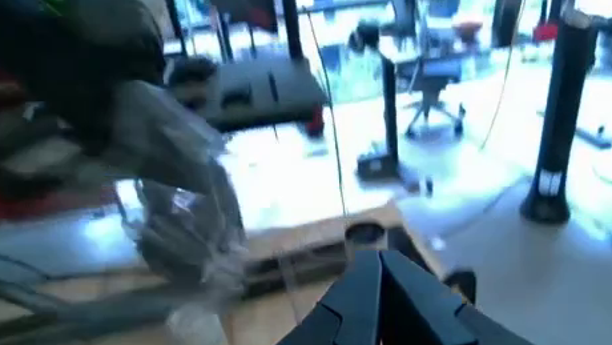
**Question:** How far into the scene is the surface at column 431, row 180, counting from the camera (centimeters)?
**Answer:** Its depth is about 267 cm.

**Question:** the depth at the surface at column 193, row 19 (centimeters)?
**Answer:** Maybe 339 cm.

**Question:** Which of these two is further from the camera: the surface at column 547, row 181, the surface at column 59, row 329?
**Answer:** The surface at column 547, row 181 is farther.

**Question:** I'd like the distance from the camera to the surface at column 351, row 64. [centimeters]
**Answer:** About 374 cm.

**Question:** Checking: how far is the surface at column 411, row 11 from my camera right now (centimeters)?
**Answer:** Its depth is about 318 cm.

**Question:** Need depth of the surface at column 406, row 195 from the camera. [centimeters]
**Answer:** I'd say 256 cm.

**Question:** What distance is there between the surface at column 547, row 181 and the surface at column 351, row 64 (centimeters)?
**Answer:** Just about 208 cm.

